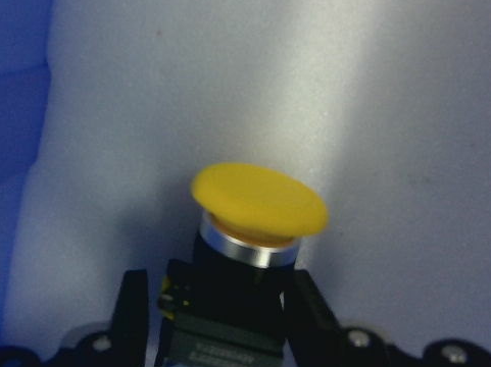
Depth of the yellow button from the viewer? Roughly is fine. 13 centimetres
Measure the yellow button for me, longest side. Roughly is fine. 4 centimetres
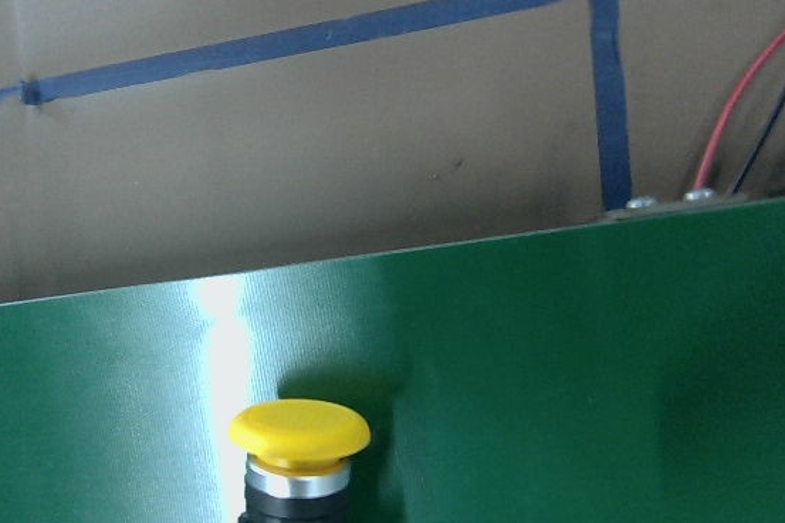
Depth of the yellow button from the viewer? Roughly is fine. 18 centimetres
